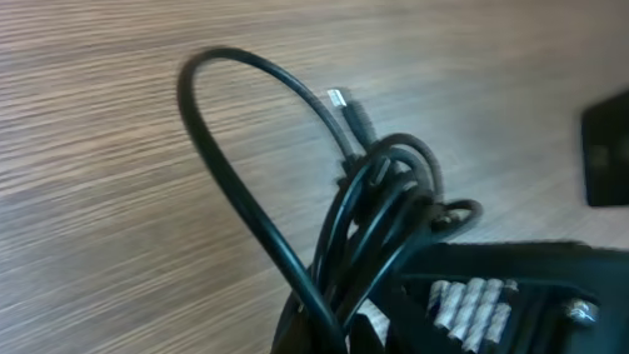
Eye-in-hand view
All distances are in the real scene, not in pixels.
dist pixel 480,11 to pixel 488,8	1.1 cm
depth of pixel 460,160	31.2 cm
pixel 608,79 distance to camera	42.4 cm
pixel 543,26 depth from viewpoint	37.1 cm
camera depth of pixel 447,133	30.7 cm
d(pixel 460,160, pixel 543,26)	17.2 cm
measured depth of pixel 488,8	33.5 cm
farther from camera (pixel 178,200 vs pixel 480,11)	pixel 480,11
